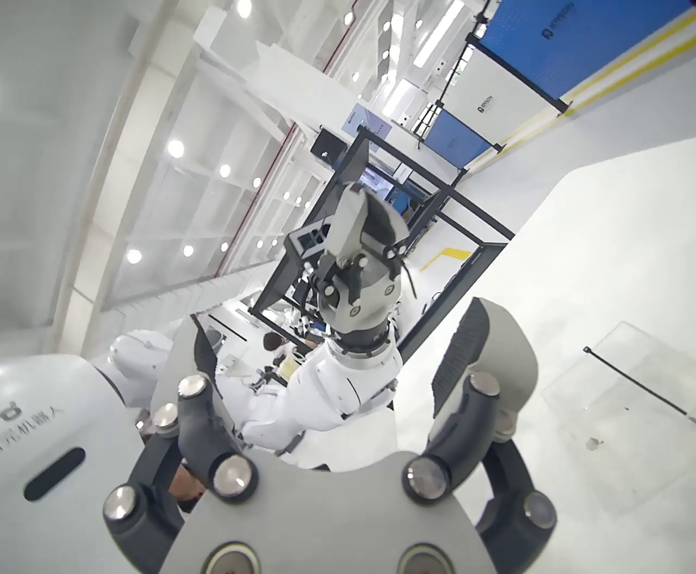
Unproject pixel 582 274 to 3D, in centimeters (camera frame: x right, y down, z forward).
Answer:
(31.0, -1.2, 32.2)

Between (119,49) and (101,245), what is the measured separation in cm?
184.9

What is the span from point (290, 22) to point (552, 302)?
4589mm

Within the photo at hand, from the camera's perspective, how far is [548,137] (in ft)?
8.080

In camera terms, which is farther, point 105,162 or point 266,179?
point 266,179

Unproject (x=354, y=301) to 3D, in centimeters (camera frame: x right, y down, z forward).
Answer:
(1.0, 1.5, 21.3)

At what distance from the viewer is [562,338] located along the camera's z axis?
296 mm

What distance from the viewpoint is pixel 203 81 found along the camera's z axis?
8.963 ft

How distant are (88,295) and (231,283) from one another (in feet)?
7.937

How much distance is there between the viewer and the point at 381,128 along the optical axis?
357.9 cm

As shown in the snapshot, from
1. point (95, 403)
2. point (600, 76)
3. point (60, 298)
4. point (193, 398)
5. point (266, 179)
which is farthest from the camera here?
point (266, 179)

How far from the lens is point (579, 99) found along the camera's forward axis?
229.9 cm

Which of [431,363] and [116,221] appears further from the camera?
[116,221]

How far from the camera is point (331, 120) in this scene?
10.387 ft

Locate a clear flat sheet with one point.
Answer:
(614, 413)

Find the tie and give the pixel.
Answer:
[413, 287]

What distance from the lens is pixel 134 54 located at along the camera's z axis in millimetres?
2095

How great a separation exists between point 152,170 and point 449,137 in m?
3.931

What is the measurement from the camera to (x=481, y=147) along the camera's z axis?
3.721 m
